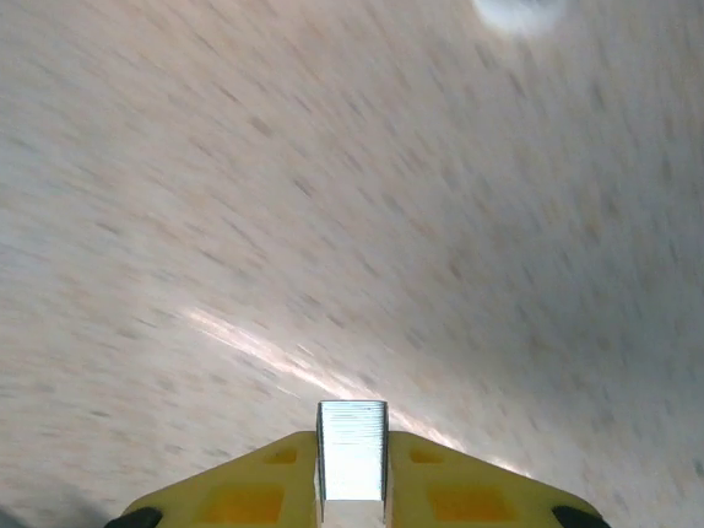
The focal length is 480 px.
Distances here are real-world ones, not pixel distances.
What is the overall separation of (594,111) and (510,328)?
63 mm

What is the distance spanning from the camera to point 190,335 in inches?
6.65

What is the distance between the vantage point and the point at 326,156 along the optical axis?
0.151 meters

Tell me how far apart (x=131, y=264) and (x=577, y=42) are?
15.9 centimetres

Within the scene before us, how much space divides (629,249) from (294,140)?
0.336 ft

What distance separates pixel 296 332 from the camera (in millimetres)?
158

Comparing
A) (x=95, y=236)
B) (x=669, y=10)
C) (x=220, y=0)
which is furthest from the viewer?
(x=95, y=236)

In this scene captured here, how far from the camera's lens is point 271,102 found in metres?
0.155

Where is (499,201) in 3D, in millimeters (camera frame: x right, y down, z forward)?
(42, -18, 138)

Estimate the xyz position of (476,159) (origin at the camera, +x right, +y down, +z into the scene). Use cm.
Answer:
(3.6, -3.0, 13.9)

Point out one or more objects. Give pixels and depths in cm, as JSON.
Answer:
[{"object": "staple strip", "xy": [353, 451], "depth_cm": 8.3}]

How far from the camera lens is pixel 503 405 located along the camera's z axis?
141 millimetres

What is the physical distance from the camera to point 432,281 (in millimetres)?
145

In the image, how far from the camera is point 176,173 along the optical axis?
0.166m

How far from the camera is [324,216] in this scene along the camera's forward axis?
0.500ft

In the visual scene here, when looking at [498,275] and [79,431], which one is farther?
[79,431]

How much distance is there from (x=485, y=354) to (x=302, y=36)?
112mm

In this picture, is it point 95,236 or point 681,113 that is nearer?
point 681,113
